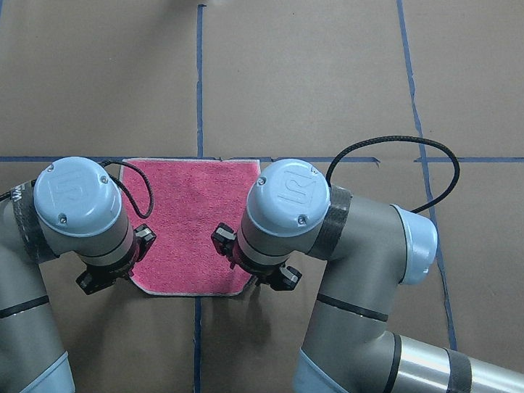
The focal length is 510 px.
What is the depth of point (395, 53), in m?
0.982
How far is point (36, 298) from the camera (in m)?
0.502
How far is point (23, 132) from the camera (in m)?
0.910
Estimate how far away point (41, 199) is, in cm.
47.4
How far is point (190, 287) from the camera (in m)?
0.812
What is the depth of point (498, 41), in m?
0.990
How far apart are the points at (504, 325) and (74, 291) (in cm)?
68.1
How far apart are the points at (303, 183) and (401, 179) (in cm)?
46.9
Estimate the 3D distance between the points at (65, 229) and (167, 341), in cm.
36.0
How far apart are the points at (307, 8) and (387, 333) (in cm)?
73.9
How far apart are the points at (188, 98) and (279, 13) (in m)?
0.273
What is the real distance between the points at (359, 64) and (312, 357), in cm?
66.3
